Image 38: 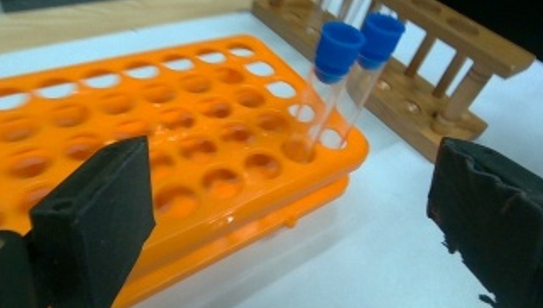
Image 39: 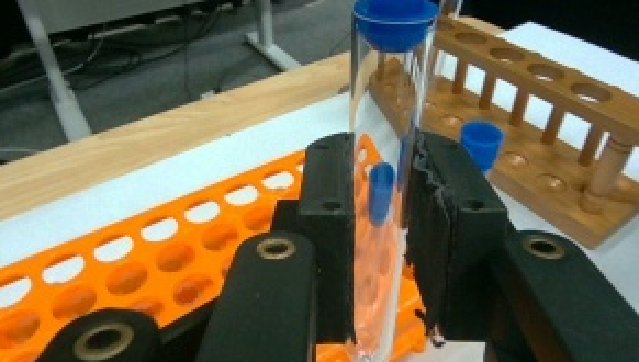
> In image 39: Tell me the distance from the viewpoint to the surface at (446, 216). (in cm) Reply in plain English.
The surface at (446, 216) sits 7 cm from the camera.
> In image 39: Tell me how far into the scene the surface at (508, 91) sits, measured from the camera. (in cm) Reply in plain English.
The distance between the lens and the surface at (508, 91) is 43 cm.
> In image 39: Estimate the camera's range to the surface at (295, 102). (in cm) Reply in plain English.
The surface at (295, 102) sits 46 cm from the camera.
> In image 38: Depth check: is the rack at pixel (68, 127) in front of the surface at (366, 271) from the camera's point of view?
Yep
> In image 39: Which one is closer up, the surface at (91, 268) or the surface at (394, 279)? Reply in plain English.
Weighing the surface at (91, 268) against the surface at (394, 279) for camera distance, the nearer is the surface at (394, 279).
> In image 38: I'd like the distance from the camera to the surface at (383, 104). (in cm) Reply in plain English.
The photo places the surface at (383, 104) at a depth of 29 cm.
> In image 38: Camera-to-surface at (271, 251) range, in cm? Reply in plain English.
Along the camera's viewing axis, the surface at (271, 251) is 20 cm out.
